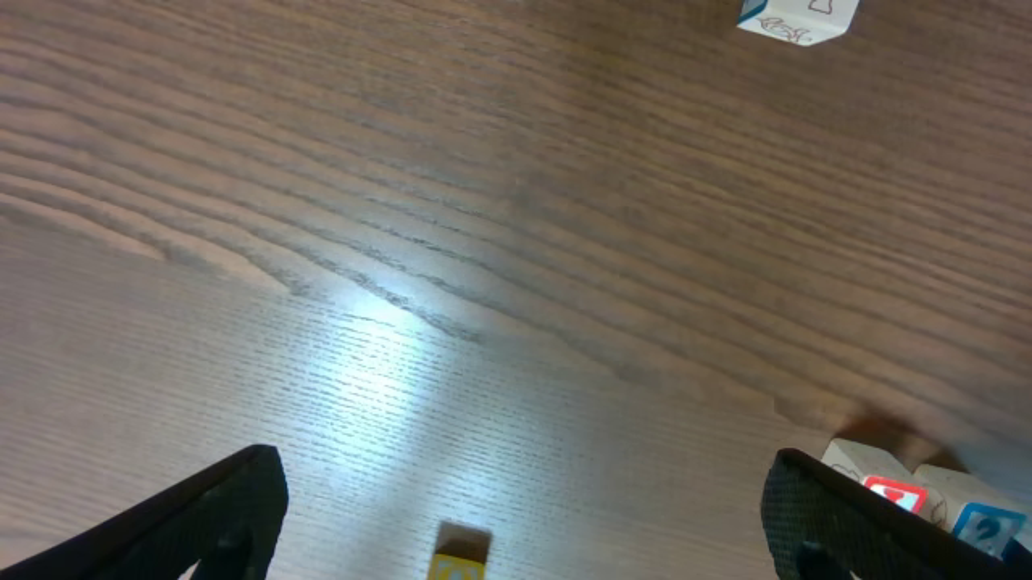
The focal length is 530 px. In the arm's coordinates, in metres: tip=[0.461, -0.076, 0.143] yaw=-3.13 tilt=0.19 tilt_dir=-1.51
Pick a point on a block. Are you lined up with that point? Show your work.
Block: pixel (861, 461)
Going straight down, the gripper lands at: (520, 274)
Offset right in the picture ≈ 0.162 m
Offset up in the picture ≈ -0.083 m
Picture right, in the arm's axes = (cos(yaw), sin(yaw)) = (cos(-3.13), sin(-3.13)) = (-1.000, -0.012)
Picture up, in the arm's axes = (-sin(yaw), cos(yaw)) = (0.012, -1.000)
Move = offset right × picture right + offset up × picture up = 0.162 × (-1.000, -0.012) + (-0.083) × (0.012, -1.000) = (-0.163, 0.081) m
New position = tip + move = (0.461, -0.076) + (-0.163, 0.081) = (0.298, 0.005) m
Distance to move = √((-0.163)² + 0.081²) = 0.182 m
Lined up (within 0.02 m)? 0.182 ≥ 0.02, so no
